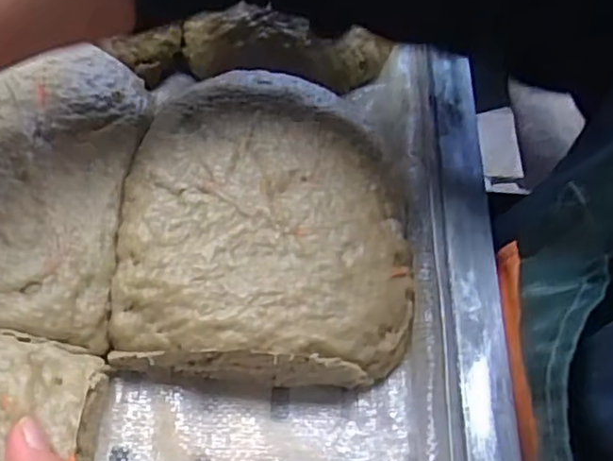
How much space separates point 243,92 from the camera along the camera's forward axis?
33.8 centimetres

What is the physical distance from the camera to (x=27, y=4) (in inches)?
9.20

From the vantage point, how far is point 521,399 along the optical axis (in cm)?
25.5

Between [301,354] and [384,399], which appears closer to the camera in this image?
[301,354]

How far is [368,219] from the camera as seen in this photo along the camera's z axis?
0.992ft

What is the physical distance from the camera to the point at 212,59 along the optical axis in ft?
1.259

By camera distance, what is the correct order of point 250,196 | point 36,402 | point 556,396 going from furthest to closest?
1. point 250,196
2. point 36,402
3. point 556,396

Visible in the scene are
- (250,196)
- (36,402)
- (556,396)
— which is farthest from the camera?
(250,196)

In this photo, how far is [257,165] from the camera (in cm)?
30.3

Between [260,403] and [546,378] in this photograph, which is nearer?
[546,378]

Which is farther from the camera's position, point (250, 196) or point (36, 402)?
point (250, 196)

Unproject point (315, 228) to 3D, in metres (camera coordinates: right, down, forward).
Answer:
(0.004, -0.001, 0.289)

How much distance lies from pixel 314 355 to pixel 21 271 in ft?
0.428

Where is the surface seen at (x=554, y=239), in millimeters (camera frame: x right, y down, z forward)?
(92, 4, 253)

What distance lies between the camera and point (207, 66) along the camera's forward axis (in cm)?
38.7

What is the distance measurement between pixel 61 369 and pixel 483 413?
0.170 meters

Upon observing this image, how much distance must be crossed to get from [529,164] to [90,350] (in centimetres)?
25.0

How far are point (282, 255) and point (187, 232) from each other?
0.043 m

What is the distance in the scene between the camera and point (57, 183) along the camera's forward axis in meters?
0.284

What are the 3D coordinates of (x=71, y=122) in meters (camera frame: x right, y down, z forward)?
(-0.116, -0.054, 0.308)

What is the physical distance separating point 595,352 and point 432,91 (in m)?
0.191

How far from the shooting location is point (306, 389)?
0.953ft

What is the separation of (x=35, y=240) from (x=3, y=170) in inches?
1.64
